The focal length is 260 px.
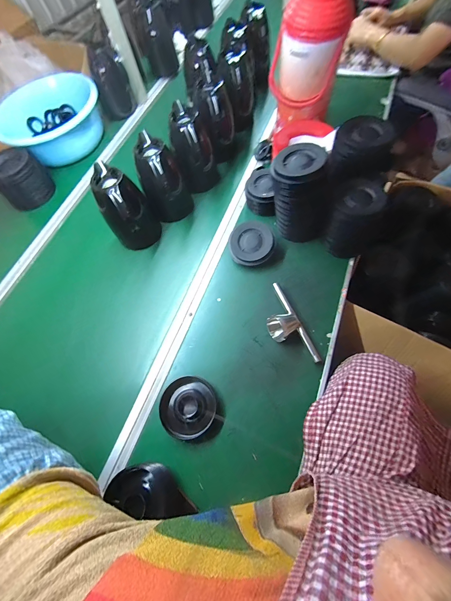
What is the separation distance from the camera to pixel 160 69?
1.066 metres

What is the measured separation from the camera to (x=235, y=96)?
781 millimetres

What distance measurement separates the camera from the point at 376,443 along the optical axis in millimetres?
418

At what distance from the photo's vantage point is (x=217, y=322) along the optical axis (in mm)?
619

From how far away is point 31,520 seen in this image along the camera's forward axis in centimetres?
21.2

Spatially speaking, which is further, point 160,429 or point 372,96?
point 372,96

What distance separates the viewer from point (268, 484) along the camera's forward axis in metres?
0.479

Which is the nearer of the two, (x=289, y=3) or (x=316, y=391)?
(x=316, y=391)

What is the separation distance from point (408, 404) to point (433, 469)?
0.179 meters

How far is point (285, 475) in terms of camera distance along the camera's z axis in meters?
0.481

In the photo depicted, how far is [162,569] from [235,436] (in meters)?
0.364

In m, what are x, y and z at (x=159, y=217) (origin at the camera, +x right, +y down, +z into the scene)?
(-0.190, -0.239, 0.730)

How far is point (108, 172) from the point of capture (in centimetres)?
60.8

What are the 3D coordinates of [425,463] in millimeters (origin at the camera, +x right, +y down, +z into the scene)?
(389, 318, 495)

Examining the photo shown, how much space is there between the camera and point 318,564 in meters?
0.191

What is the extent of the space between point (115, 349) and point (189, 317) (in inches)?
8.27

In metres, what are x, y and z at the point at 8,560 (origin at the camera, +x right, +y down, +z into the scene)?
(-0.160, 0.193, 0.189)

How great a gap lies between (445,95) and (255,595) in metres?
1.442

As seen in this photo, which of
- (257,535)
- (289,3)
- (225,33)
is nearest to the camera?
(257,535)

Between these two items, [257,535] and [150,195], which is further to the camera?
[150,195]

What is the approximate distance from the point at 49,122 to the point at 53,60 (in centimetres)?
110.8

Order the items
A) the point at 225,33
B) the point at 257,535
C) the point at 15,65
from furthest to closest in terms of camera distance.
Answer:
1. the point at 15,65
2. the point at 225,33
3. the point at 257,535

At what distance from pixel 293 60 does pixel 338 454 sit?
0.873 metres
